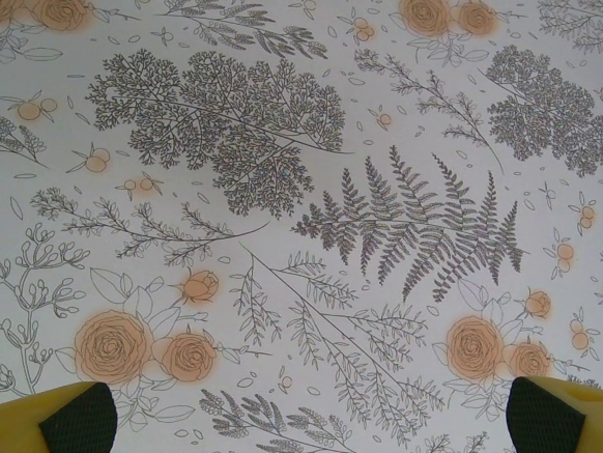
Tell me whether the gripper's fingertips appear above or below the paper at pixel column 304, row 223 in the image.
Below.

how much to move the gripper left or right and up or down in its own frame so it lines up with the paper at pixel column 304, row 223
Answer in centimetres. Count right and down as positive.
(-0.1, 2.2)

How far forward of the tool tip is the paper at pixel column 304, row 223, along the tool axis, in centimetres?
16.2

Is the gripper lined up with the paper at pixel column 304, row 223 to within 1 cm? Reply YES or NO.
NO.

